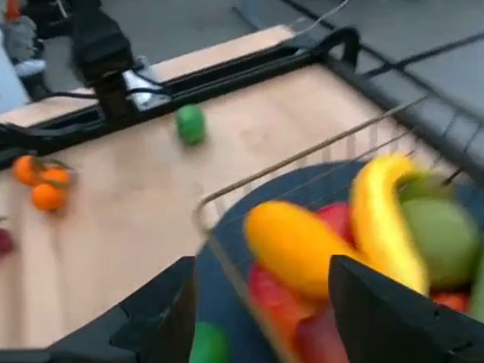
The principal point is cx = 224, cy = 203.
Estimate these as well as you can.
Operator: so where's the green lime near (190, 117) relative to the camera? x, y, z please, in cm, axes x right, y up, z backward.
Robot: [-4.9, 12.5, -55.4]
